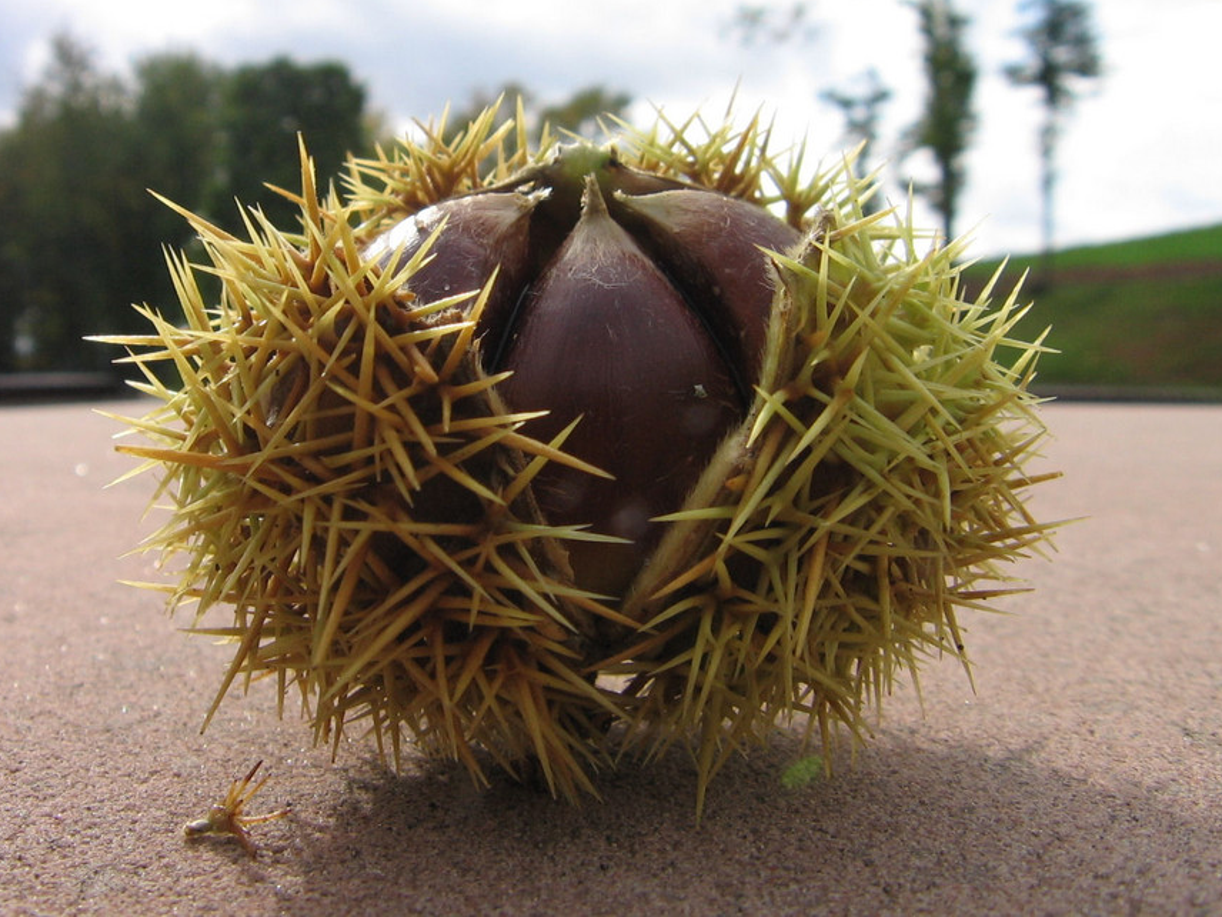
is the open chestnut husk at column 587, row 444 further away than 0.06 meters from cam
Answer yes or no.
yes
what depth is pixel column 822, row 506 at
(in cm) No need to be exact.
Pixel column 822, row 506 sits about 12 centimeters away.
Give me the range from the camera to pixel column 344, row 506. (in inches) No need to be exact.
5 inches or so.
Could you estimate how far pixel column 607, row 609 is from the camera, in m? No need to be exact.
Looks like 0.12 meters.
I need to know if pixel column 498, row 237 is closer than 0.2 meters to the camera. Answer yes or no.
yes
